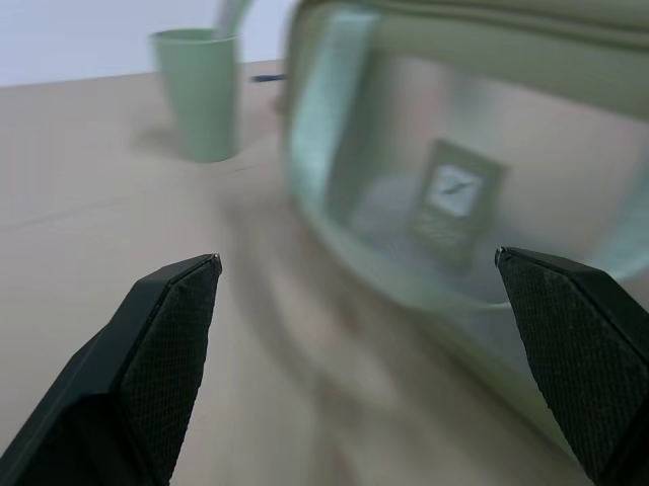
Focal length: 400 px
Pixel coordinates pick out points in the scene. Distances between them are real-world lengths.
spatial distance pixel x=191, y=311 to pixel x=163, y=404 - 2.0 centimetres.
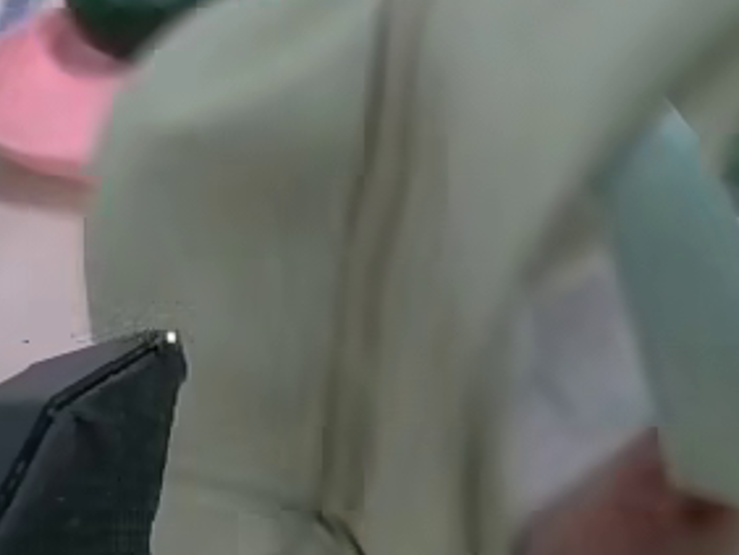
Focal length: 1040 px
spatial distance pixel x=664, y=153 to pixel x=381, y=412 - 5.7 centimetres.
